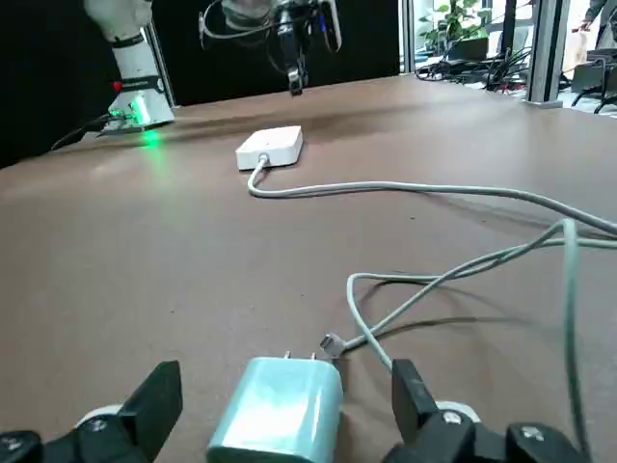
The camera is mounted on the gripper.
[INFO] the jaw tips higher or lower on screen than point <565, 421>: higher
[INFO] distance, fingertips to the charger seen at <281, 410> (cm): 2.2
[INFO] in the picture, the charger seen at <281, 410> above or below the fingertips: below
